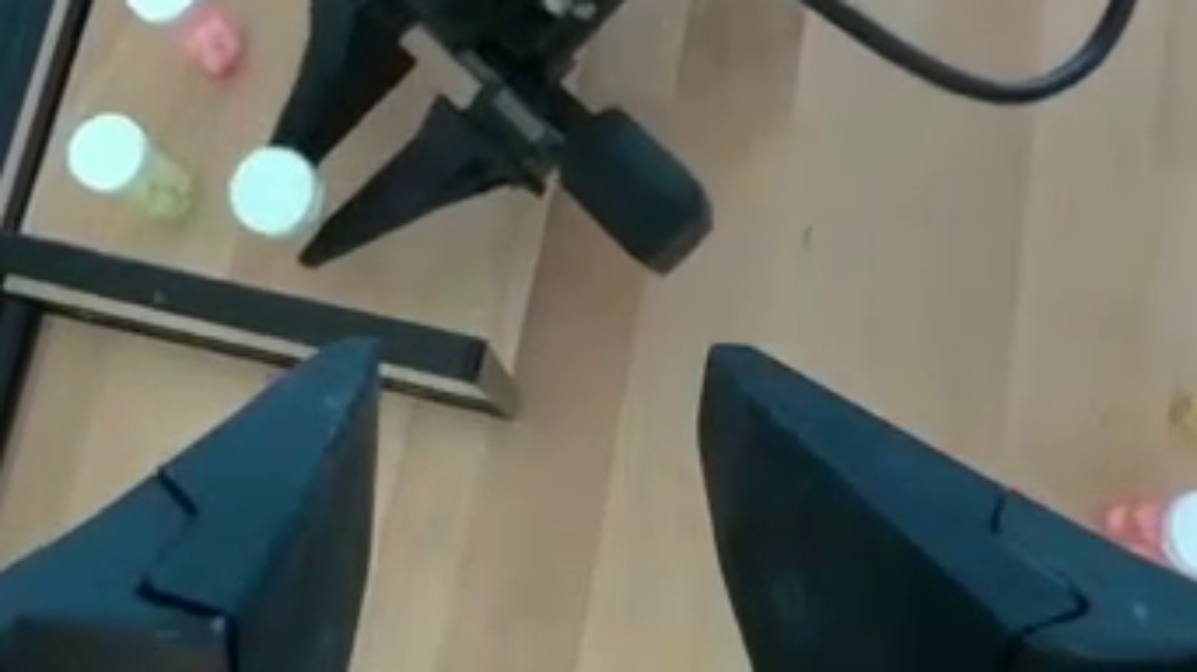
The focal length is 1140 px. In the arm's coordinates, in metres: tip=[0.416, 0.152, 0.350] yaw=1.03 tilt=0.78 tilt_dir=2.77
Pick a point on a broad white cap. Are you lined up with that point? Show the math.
Broad white cap: at (274, 183)
Spot straight below the gripper: (624, 622)
Gap right in the image ≈ -0.092 m
Gap up in the image ≈ 0.115 m
Image right, in the arm's axes = (cos(yaw), sin(yaw)) = (cos(1.03), sin(1.03)) = (0.515, 0.857)
Image up, in the arm's axes = (-sin(yaw), cos(yaw)) = (-0.857, 0.515)
Move = gap right × image right + gap up × image up = -0.092 × (0.515, 0.857) + 0.115 × (-0.857, 0.515) = (-0.146, -0.020) m
New position = tip + move = (0.416, 0.152) + (-0.146, -0.020) = (0.270, 0.132) m
Length of the move = √((-0.146)² + (-0.020)²) = 0.147 m
Lined up (within 0.02 m)? 0.147 ≥ 0.02, so no
